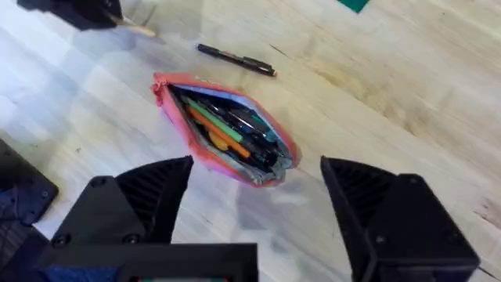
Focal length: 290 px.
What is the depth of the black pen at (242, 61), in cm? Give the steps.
Actual size ~ 13.1 cm
Edges: (198, 45), (276, 73)
Size in pixels = sqrt((276 - 198)**2 + (73 - 45)**2) = 83 px
Depth = focal length * actual size / size in pixels = 290 * 13.1 / 83 = 45.8 cm
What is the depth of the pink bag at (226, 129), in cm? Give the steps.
Actual size ~ 20.6 cm
Edges: (165, 73), (281, 180)
Size in pixels = sqrt((281 - 165)**2 + (180 - 73)**2) = 158 px
Depth = focal length * actual size / size in pixels = 290 * 20.6 / 158 = 37.8 cm
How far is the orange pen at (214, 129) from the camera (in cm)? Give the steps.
Actual size ~ 11.3 cm
Edges: (187, 107), (248, 156)
Size in pixels = sqrt((248 - 187)**2 + (156 - 107)**2) = 78 px
Depth = focal length * actual size / size in pixels = 290 * 11.3 / 78 = 42.0 cm
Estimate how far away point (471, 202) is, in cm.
38.8
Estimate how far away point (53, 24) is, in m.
0.495
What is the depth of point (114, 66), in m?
0.472
